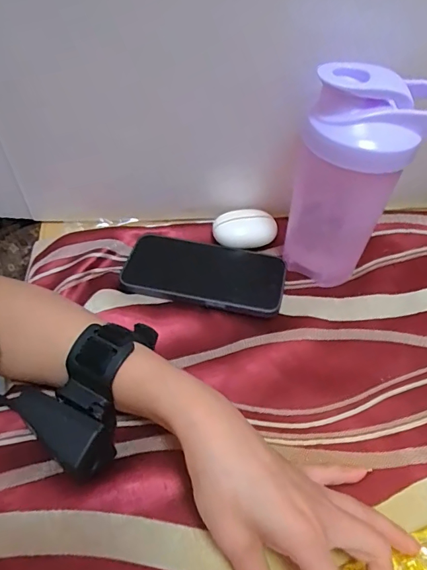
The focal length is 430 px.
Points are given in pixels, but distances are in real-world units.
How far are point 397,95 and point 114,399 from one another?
0.275 meters

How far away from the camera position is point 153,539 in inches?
10.13

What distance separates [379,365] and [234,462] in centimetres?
17.6

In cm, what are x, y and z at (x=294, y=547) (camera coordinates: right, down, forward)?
(4.2, 13.5, 21.3)

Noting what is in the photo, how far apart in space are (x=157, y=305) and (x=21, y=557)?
0.658ft

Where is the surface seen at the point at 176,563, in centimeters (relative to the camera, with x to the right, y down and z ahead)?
(-2.2, 16.7, 25.0)

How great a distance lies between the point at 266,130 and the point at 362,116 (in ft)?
0.534

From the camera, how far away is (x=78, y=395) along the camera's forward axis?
0.278 metres

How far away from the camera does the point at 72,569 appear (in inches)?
9.72

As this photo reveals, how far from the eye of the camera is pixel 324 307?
38.8cm

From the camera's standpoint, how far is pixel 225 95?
0.395 meters

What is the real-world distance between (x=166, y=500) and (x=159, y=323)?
0.137 meters

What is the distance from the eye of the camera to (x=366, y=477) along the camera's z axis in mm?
288

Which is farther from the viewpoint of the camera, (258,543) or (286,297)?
(286,297)

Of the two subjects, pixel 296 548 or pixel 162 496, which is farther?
pixel 162 496

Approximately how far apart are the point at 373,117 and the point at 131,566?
32.7 cm

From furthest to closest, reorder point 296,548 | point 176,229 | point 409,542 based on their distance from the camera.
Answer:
point 176,229
point 409,542
point 296,548

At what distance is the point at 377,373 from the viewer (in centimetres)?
34.3

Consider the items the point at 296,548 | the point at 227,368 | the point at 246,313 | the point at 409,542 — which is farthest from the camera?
the point at 246,313

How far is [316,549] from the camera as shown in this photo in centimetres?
21.4

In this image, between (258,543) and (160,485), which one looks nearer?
(258,543)

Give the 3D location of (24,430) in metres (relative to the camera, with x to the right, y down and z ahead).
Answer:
(-0.131, 0.101, 0.298)

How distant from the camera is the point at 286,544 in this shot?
21.3 cm
